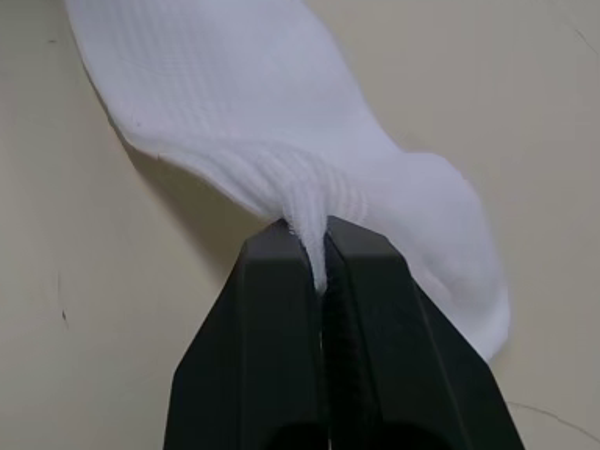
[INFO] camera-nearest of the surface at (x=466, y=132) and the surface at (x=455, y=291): The surface at (x=455, y=291).
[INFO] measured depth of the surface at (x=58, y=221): 13.5 cm.
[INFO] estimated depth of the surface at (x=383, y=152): 16.4 cm.
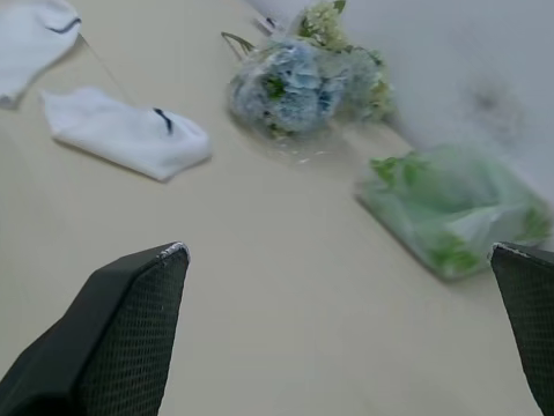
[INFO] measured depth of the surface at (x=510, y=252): 9.3 cm.
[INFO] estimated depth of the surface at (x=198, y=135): 44.8 cm.
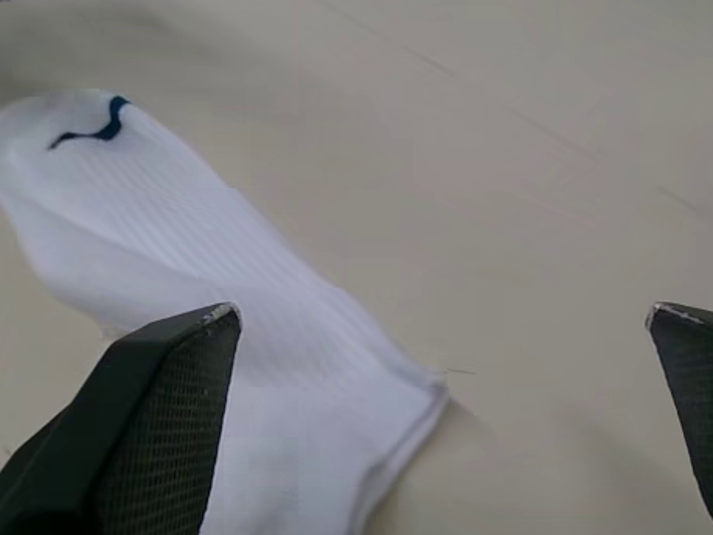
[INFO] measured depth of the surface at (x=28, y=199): 22.7 cm.
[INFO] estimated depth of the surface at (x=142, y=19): 30.4 cm.
